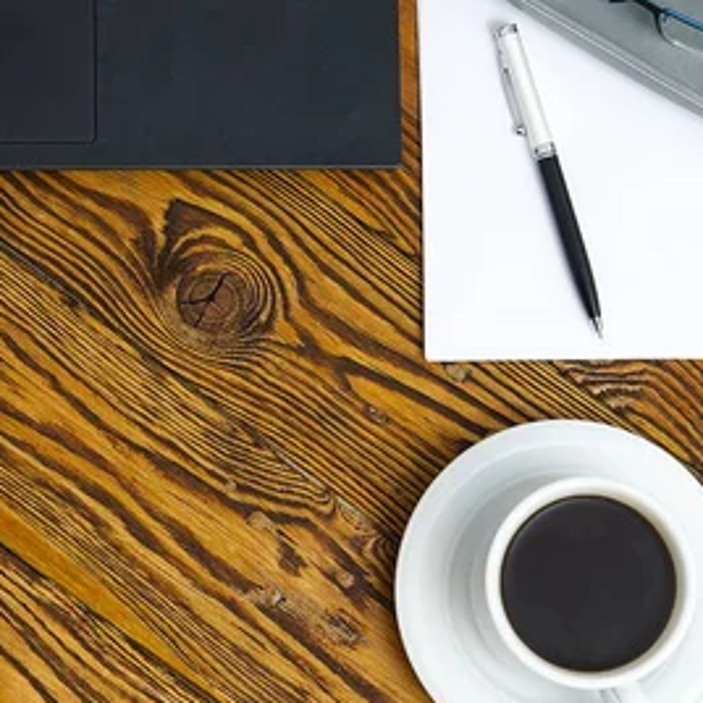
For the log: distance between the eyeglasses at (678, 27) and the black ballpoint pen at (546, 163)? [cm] Estimated: 8.2 cm.
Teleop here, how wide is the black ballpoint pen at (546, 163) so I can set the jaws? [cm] Approximately 0.9 cm.
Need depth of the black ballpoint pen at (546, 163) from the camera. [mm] About 1011 mm.
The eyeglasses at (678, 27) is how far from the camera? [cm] 101.6 cm from the camera.
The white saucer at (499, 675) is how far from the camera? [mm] Looks like 981 mm.
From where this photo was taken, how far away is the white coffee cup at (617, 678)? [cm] Looks like 92.7 cm.
